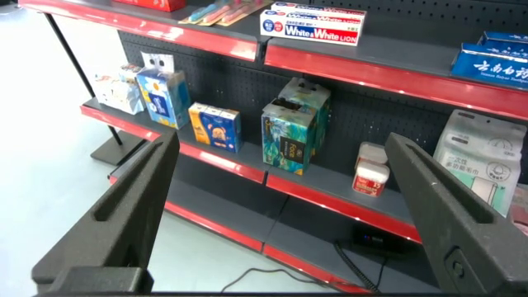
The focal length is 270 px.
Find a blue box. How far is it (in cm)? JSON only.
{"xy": [490, 67], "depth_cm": 41.5}
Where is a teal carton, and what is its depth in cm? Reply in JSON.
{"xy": [289, 129], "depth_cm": 69.8}
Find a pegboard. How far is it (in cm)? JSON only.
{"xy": [501, 15], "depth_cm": 57.7}
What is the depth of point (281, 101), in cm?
74.5
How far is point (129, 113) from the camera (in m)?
1.010
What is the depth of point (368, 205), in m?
0.715
